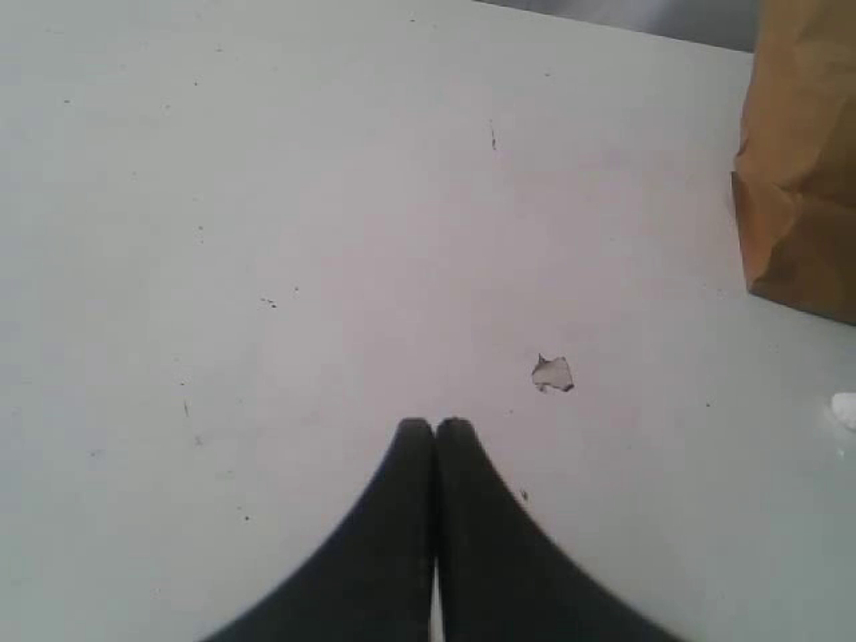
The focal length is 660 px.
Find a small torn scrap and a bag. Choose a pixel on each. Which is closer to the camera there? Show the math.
Small torn scrap: pixel (551, 373), depth: about 31.8 cm
Bag: pixel (795, 177), depth: about 36.1 cm
Depths: 31.8 < 36.1
Answer: small torn scrap
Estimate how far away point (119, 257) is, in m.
0.326
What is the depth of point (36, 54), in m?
0.451
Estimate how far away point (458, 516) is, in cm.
8.4
